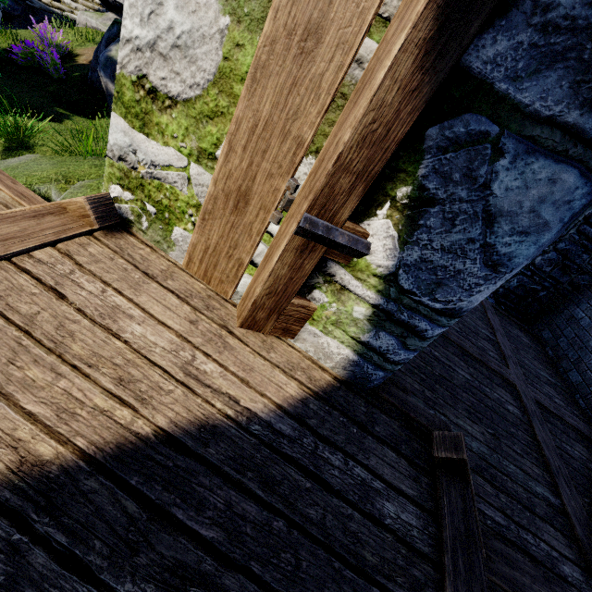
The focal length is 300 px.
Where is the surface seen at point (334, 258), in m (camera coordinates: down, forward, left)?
(-0.21, 1.64, -0.21)

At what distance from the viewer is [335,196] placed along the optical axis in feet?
4.51

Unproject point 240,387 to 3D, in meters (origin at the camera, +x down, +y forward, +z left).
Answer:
(0.50, 1.63, 0.30)

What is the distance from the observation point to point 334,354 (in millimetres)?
2004

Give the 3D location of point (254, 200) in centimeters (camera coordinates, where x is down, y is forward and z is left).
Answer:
(-54, 167, 23)

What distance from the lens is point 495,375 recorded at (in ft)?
14.9

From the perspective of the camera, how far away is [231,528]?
1.17 metres

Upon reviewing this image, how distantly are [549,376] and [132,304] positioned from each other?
283 inches

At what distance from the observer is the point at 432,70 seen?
109 cm

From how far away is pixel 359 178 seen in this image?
133cm

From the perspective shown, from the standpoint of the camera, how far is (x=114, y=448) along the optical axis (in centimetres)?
117

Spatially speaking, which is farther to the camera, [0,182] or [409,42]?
[0,182]

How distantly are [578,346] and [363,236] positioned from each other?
24.0 ft

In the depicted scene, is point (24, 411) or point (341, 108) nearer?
point (24, 411)

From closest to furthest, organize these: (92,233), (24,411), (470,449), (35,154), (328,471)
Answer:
(24,411) < (328,471) < (92,233) < (470,449) < (35,154)

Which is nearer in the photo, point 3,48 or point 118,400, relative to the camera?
point 118,400

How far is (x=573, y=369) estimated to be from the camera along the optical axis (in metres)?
5.96

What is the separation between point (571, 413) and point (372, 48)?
6.46 metres

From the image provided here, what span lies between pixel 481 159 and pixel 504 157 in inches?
3.3

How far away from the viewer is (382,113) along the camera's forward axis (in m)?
1.16

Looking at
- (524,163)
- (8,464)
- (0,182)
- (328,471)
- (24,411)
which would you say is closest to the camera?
(8,464)

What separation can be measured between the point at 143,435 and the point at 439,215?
165 centimetres
